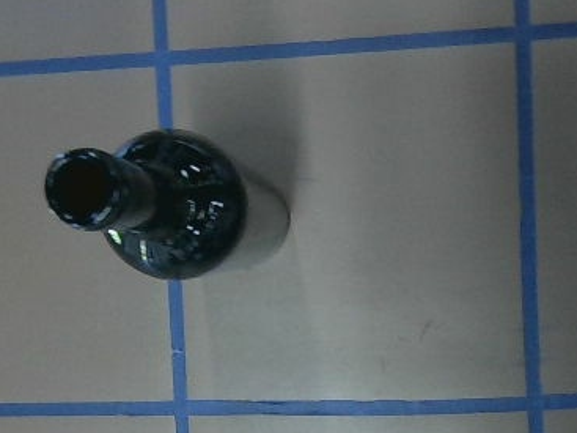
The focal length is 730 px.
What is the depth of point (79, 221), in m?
0.25
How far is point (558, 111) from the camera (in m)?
0.47
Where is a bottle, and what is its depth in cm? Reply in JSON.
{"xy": [172, 203], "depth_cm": 29.8}
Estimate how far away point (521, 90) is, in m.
0.47
